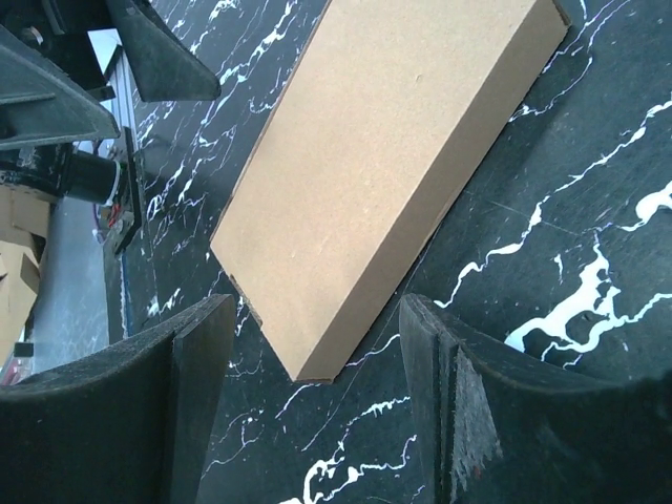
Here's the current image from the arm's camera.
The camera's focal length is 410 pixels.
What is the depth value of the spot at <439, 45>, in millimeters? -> 181 mm
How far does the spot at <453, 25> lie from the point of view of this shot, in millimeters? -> 178 mm
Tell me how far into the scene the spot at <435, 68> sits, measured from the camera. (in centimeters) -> 18.0 cm
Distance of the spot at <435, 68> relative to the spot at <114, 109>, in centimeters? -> 65.6 cm
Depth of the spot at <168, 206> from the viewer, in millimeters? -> 436 mm
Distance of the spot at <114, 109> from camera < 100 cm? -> yes
